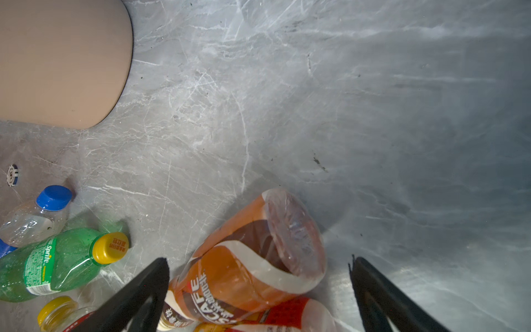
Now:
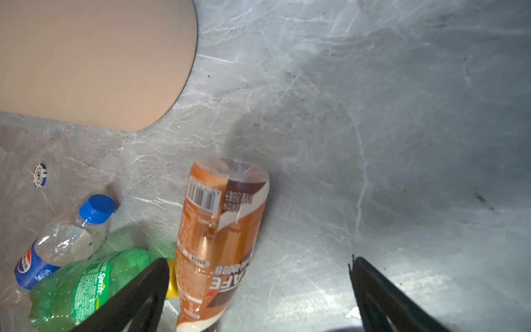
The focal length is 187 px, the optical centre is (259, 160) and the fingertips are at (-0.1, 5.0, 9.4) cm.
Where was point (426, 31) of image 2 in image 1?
[285, 35]
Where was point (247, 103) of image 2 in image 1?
[168, 98]
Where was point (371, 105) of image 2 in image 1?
[251, 95]
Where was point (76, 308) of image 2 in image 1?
[26, 275]
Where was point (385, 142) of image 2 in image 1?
[259, 123]
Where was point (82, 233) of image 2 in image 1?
[40, 218]
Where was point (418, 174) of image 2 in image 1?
[280, 146]
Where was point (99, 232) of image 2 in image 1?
[58, 219]
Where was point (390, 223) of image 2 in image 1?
[262, 186]
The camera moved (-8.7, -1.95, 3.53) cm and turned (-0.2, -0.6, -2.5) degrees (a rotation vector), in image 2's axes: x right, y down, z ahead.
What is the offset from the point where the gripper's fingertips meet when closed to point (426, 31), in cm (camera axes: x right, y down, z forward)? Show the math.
In image 1: (285, 35)
Lens distortion: small
With the camera's turn undone = (285, 35) rotated by (0.2, 0.6, 2.5) degrees = (293, 35)
Disparity in x = 293 - 426 = -133 px
Pixels from centre = 293 - 259 = 34 px
Depth = (focal length · move right - pixels from centre · move ahead) / disparity = (187 · (-8.7) - 34 · 3.53) / (-133) = (-1626.9 - 120.02) / (-133) = -1746.92 / (-133) = 13.1 cm
Right of the camera ≈ 11.8 cm
Down from the camera ≈ -8.4 cm
From the fingertips = (right, down, depth) - fingertips = (11.8, -8.4, 13.1) - (-0.1, 5.0, 9.4) = (11.9, -13.4, 3.7) cm
Would closing now pinch that exact spot? no
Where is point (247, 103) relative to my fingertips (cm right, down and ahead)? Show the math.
In image 1: (168, 98)
Lens distortion: small
With the camera's turn undone = (168, 98) rotated by (0.2, 0.6, 2.5) degrees = (173, 94)
Disparity in x = 173 - 247 = -74 px
Pixels from centre = 173 - 259 = -86 px
Depth = (focal length · move right - pixels from centre · move ahead) / disparity = (187 · (-8.7) - (-86) · 3.53) / (-74) = (-1626.9 - (-303.58)) / (-74) = -1323.32 / (-74) = 17.9 cm
Right of the camera ≈ -1.2 cm
Down from the camera ≈ -5.2 cm
From the fingertips = (right, down, depth) - fingertips = (-1.2, -5.2, 17.9) - (-0.1, 5.0, 9.4) = (-1.1, -10.2, 8.5) cm
Would closing now pinch that exact spot? no
